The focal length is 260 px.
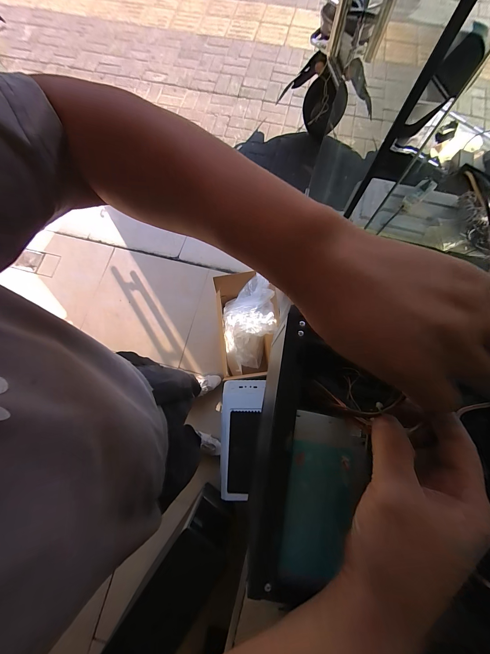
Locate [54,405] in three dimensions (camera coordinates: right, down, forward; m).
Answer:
(-0.160, 0.066, 0.215)

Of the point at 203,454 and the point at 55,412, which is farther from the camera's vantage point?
the point at 203,454

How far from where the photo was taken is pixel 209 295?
140.5 cm

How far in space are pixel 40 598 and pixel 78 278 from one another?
150.0 cm

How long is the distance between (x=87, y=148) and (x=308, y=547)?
1.140 feet

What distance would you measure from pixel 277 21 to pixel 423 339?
253.7 centimetres

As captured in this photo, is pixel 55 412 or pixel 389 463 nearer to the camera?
pixel 389 463

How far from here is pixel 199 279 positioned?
4.686ft

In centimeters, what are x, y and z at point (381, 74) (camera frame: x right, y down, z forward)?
(81.5, -150.8, 153.3)

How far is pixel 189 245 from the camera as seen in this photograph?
4.760 feet

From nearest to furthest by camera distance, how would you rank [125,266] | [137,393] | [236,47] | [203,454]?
[137,393]
[203,454]
[125,266]
[236,47]

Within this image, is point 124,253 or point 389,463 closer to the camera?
point 389,463

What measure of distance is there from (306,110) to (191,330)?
1.414 meters

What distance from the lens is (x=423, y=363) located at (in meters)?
0.126

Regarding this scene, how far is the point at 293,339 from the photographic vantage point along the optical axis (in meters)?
0.241

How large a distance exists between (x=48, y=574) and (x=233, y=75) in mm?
2525

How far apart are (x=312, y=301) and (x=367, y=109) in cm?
208.2

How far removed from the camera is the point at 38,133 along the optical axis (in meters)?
0.160

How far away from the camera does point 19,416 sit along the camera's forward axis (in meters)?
0.186

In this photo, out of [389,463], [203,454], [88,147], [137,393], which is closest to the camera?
[389,463]

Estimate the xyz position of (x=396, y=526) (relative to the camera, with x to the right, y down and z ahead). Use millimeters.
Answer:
(80, 105, 136)

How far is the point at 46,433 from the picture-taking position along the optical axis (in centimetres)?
20.1

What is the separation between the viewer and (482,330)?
12.0 cm
